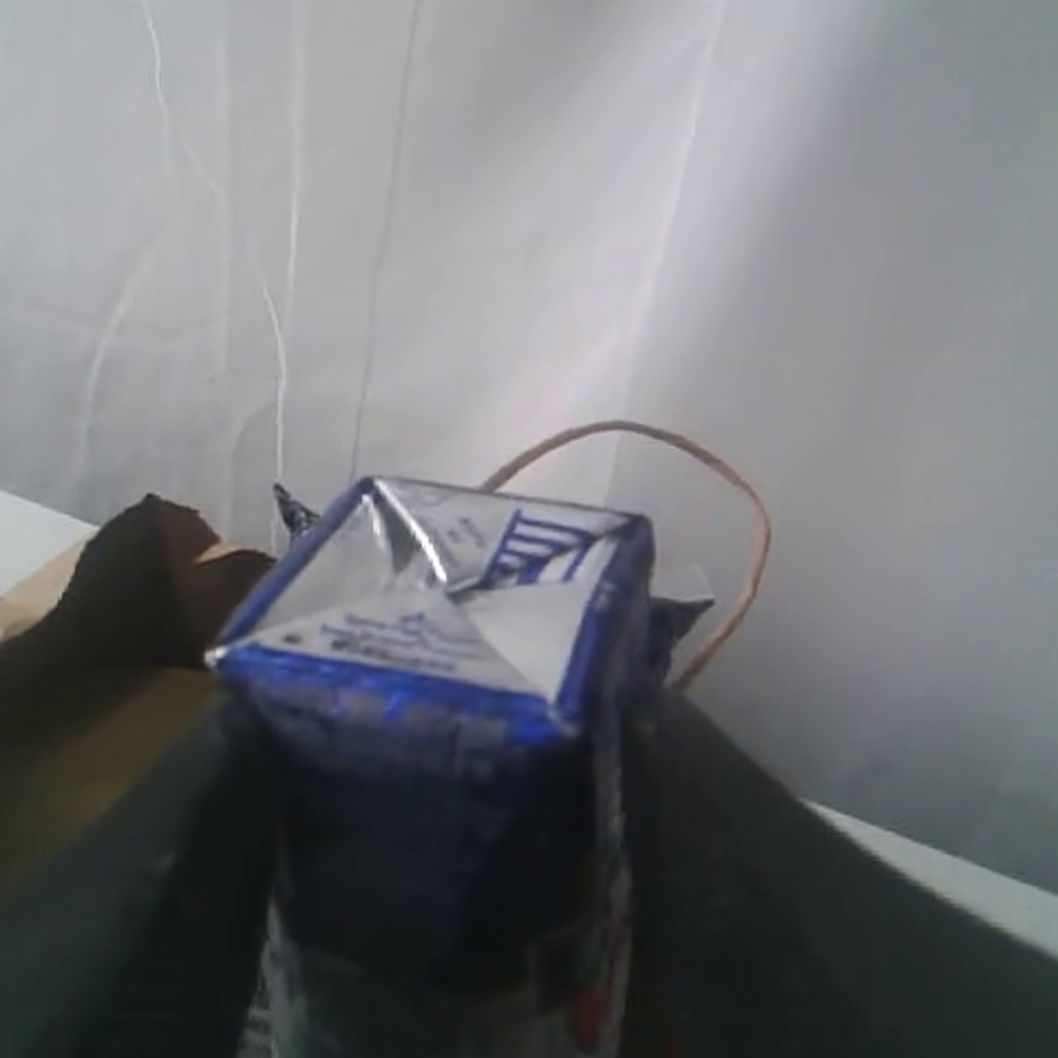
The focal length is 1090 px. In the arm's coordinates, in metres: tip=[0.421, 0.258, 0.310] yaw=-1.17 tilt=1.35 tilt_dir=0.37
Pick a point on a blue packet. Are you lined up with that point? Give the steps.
Blue packet: at (429, 665)
Going straight down, the gripper lands at: (421, 774)
Error right in the picture ≈ -0.003 m
Error up in the picture ≈ -0.006 m (measured parallel to the ground, though from here the point appears above the landing spot)
Picture right, in the arm's axes = (cos(yaw), sin(yaw)) = (cos(-1.17), sin(-1.17)) = (0.390, -0.921)
Picture up, in the arm's axes = (-sin(yaw), cos(yaw)) = (0.921, 0.390)
Move = error right × picture right + error up × picture up = -0.003 × (0.390, -0.921) + (-0.006) × (0.921, 0.390) = (-0.007, 0.000) m
Goal = tip + move = (0.421, 0.258) + (-0.007, 0.000) = (0.414, 0.258) m
Distance to move = √((-0.007)² + 0.000²) = 0.007 m
Lined up (within 0.02 m)? 0.007 < 0.02, so yes
